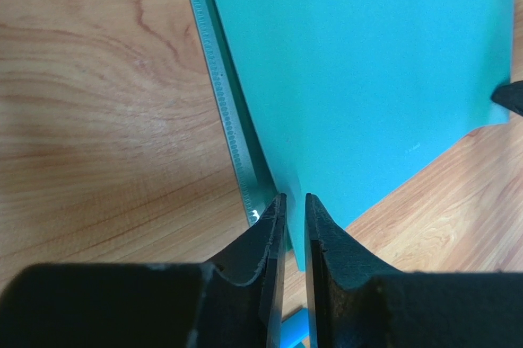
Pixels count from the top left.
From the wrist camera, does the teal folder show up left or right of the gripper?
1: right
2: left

1

